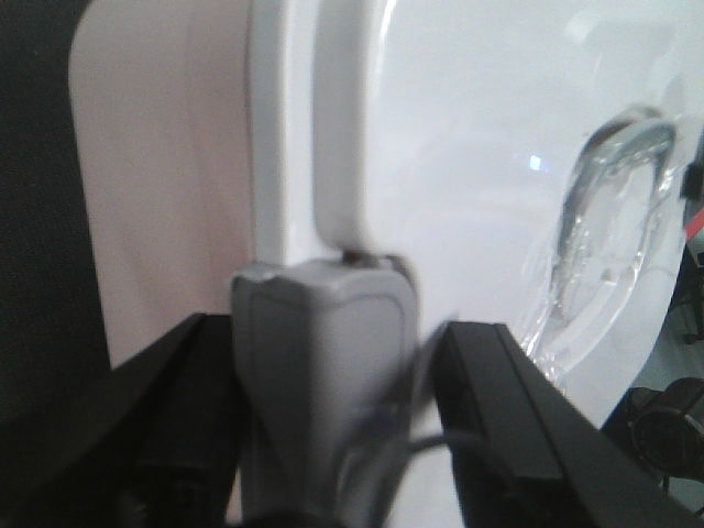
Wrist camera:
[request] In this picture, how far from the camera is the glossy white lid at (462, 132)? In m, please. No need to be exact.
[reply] 0.10
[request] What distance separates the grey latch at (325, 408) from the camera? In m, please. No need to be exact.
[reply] 0.09
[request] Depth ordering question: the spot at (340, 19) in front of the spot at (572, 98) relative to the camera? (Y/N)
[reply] Y
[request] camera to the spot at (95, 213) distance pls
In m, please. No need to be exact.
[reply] 0.14
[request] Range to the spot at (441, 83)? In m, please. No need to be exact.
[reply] 0.09
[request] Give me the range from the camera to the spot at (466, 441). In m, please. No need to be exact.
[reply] 0.08
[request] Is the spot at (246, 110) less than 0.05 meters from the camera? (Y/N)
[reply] N
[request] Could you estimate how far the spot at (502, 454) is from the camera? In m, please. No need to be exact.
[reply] 0.07
